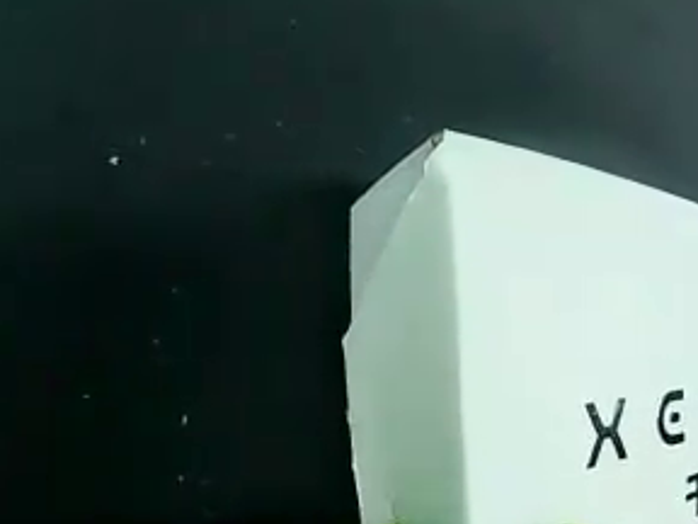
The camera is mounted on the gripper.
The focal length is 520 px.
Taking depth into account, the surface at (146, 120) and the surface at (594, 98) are 6 in apart.
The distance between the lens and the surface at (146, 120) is 5 in.
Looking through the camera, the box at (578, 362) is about 4 in away.
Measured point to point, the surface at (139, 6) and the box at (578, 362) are 6 in apart.
